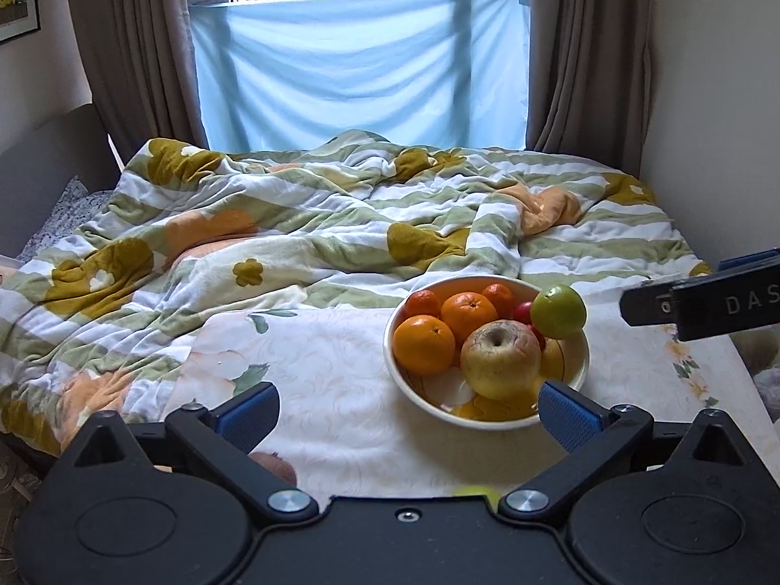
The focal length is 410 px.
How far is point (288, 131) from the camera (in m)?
1.460
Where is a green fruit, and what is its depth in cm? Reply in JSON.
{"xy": [557, 309], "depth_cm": 35.4}
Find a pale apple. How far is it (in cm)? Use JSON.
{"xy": [499, 358], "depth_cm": 31.6}
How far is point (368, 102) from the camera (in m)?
1.407
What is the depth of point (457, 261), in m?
0.724
